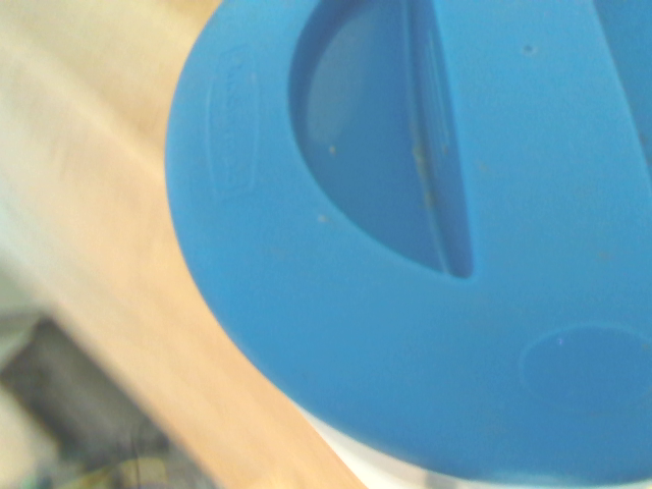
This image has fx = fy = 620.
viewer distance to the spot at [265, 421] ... 47.4 cm
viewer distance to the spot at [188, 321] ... 48.8 cm
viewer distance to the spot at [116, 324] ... 49.4 cm
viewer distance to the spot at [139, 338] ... 49.0 cm
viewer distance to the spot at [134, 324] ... 49.2 cm
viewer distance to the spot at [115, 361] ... 49.1 cm
